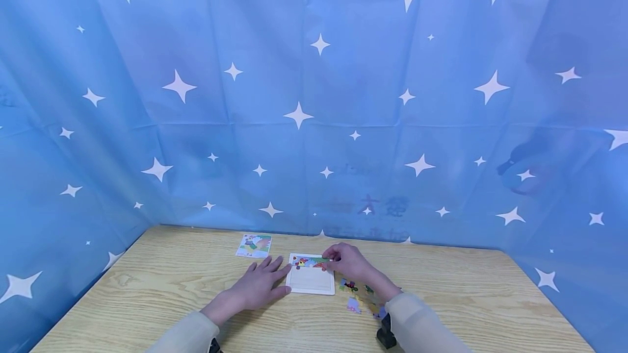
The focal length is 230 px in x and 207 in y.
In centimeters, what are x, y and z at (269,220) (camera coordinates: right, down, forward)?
(-10.4, 13.2, 63.0)

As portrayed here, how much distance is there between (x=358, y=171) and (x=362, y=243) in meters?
0.238

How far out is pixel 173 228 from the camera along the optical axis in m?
0.648

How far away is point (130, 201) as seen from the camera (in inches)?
22.33

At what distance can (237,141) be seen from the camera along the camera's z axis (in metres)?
0.515

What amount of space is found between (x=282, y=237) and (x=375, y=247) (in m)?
0.258

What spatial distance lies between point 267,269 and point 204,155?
321 mm

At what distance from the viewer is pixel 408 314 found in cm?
36.6

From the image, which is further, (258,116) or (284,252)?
(284,252)

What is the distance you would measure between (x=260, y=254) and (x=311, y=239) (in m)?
0.145

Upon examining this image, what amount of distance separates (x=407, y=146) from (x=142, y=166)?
57.8 cm

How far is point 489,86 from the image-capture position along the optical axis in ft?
1.441

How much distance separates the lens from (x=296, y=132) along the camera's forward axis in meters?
0.517

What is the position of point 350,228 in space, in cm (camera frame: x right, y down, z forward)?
(11.8, 15.7, 63.3)

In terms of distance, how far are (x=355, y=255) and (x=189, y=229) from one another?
18.14 inches

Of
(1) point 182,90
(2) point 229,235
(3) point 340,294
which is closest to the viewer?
(1) point 182,90

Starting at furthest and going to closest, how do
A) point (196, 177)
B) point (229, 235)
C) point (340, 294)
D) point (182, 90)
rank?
point (229, 235), point (196, 177), point (340, 294), point (182, 90)

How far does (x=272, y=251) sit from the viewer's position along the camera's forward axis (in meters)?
0.599

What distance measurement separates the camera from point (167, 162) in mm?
522

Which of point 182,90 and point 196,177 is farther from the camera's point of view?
point 196,177

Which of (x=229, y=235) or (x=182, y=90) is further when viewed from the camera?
(x=229, y=235)

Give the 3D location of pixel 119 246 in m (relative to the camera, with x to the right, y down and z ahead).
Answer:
(-0.468, 0.192, 0.575)

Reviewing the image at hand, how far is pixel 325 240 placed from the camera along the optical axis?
0.642 metres
